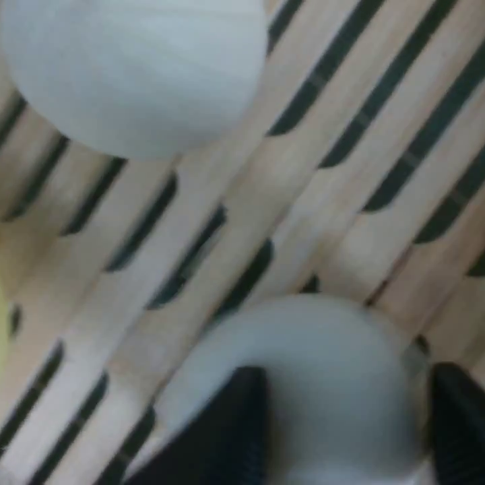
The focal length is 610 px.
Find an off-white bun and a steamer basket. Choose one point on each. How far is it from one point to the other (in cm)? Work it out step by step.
Off-white bun: pixel (137, 69), depth ≈ 11.0 cm
Steamer basket: pixel (452, 177), depth ≈ 13.9 cm
Gap in the image plane ≈ 6.5 cm
Depth gap = 13.9 − 11.0 = 2.9 cm
Total distance = √(gap in the image plane² + depth gap²) = √(6.5² + 2.9²) = 7.1 cm
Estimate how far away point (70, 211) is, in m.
0.149
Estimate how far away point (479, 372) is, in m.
0.143
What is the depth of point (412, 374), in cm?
13.7
